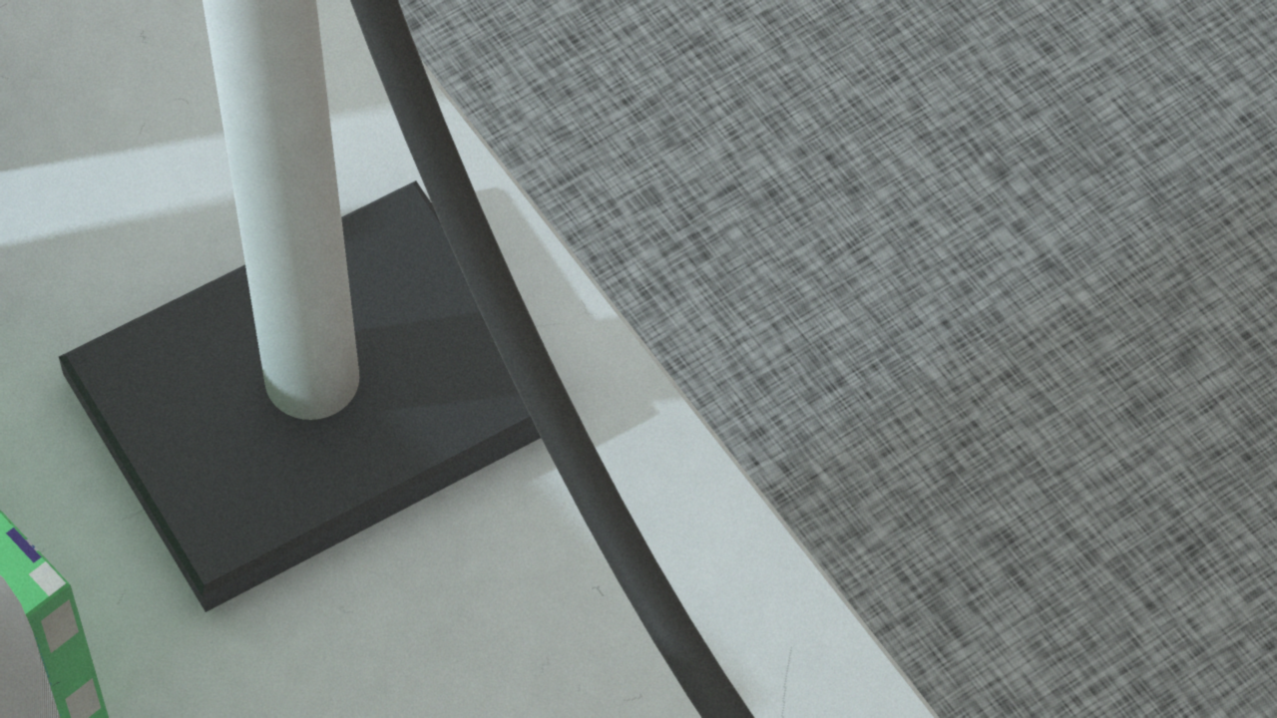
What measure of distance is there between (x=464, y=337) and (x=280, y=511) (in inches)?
3.14

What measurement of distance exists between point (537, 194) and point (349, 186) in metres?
0.903

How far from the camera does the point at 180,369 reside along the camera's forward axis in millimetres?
1084

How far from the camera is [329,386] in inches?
41.79

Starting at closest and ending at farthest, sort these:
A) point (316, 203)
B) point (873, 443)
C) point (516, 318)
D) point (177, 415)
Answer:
point (516, 318), point (316, 203), point (177, 415), point (873, 443)

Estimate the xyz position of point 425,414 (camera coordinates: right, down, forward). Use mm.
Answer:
(-64, 17, 1077)

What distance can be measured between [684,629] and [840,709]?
229mm

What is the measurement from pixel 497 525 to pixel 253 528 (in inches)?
2.89

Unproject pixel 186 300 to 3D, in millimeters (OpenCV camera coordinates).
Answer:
(-138, -18, 1096)

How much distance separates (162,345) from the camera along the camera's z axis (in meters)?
1.088

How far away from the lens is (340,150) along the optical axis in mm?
1141

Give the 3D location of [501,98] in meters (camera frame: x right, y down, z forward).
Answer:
(-0.079, -0.151, 2.068)

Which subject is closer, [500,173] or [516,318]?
[516,318]

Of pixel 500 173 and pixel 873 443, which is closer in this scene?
pixel 500 173

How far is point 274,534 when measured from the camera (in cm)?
105.7

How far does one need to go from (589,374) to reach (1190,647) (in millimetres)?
869

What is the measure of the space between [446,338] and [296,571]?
8.5 centimetres

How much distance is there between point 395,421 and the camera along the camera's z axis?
1.076 meters

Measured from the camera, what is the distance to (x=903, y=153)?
6.734 ft

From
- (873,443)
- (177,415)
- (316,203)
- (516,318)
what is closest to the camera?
(516,318)

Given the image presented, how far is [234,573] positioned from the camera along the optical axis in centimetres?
105.1

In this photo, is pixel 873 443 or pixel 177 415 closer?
pixel 177 415

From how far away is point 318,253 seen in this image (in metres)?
0.998
